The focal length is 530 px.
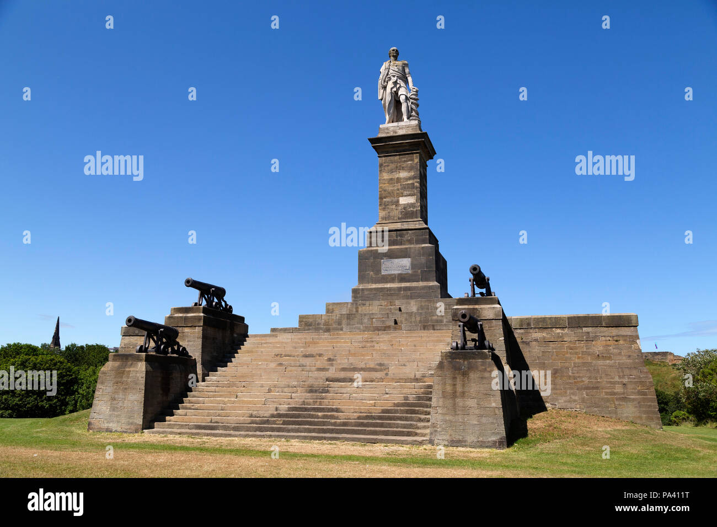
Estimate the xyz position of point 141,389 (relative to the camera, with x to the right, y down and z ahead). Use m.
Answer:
(-5.99, 3.48, 14.62)

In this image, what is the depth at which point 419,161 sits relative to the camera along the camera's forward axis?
23.5 m

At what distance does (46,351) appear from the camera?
52.8m

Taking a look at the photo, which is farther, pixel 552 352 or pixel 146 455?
pixel 552 352

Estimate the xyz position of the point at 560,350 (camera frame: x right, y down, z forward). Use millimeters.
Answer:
(7177, 3104, 18797)

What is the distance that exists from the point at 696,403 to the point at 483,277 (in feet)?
63.7

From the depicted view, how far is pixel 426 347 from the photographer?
16.5 meters

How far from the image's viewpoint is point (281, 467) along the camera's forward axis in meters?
9.11

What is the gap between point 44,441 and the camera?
12.6 m

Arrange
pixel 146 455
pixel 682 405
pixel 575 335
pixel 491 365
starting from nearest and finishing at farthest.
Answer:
pixel 146 455
pixel 491 365
pixel 575 335
pixel 682 405

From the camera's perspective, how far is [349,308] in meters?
21.1

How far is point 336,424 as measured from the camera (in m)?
13.5

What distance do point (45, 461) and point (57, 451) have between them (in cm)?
187

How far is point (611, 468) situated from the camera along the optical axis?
9867 millimetres

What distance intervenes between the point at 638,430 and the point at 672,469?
546cm

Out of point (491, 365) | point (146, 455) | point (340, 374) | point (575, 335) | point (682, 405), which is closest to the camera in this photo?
point (146, 455)

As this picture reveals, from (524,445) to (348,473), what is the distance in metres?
5.79

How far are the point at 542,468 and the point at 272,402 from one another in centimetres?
780

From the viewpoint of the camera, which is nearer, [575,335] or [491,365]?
[491,365]

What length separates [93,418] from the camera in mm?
14961

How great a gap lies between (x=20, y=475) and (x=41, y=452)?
10.2 feet

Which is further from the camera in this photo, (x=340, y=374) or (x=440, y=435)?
(x=340, y=374)

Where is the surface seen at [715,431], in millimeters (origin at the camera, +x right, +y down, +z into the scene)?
(13449, 6334, 19969)
